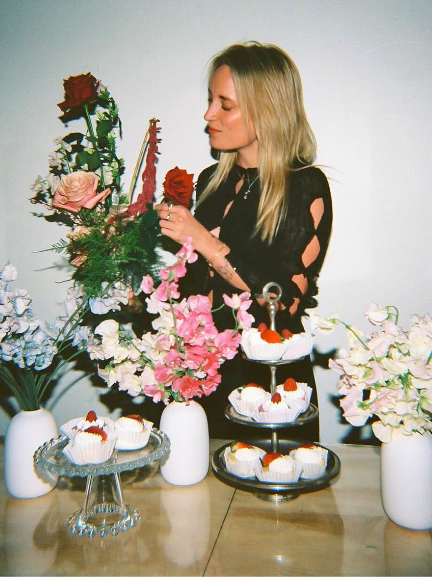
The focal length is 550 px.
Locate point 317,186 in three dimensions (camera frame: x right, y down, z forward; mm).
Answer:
(326, -328, 1762)

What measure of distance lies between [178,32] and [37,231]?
975 millimetres

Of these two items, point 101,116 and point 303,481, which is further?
point 101,116

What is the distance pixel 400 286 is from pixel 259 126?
0.79 meters

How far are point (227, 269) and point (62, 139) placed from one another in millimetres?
1012

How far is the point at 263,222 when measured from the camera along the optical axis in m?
1.81

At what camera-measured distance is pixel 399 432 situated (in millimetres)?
1032

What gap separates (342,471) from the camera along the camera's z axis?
50.8 inches

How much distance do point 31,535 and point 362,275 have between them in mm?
1445

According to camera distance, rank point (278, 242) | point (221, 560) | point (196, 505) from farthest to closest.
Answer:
1. point (278, 242)
2. point (196, 505)
3. point (221, 560)

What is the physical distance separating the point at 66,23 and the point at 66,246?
1205mm

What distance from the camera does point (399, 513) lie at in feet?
3.40

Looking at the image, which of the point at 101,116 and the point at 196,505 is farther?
the point at 101,116

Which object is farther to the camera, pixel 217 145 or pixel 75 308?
pixel 217 145

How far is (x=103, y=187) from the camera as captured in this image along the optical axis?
1859 millimetres

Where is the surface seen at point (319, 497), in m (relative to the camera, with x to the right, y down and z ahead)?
(0.22, 0.45, 1.17)

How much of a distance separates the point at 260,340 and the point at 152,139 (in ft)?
2.83

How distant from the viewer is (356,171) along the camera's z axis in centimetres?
201

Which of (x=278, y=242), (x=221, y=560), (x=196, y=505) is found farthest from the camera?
(x=278, y=242)

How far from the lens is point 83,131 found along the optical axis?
7.17 feet

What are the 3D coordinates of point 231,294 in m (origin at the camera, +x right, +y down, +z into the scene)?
(0.05, 0.02, 1.81)

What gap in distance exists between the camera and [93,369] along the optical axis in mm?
2254

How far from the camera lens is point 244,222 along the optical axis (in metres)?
1.84
